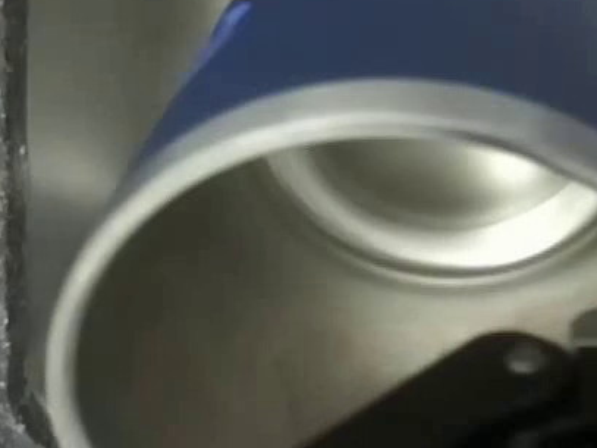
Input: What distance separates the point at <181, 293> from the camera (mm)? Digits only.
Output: 185
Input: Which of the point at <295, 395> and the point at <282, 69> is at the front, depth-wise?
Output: point at <282, 69>
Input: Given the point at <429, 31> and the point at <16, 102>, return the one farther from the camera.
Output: point at <16, 102>
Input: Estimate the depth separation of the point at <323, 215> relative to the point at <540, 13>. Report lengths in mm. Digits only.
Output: 79
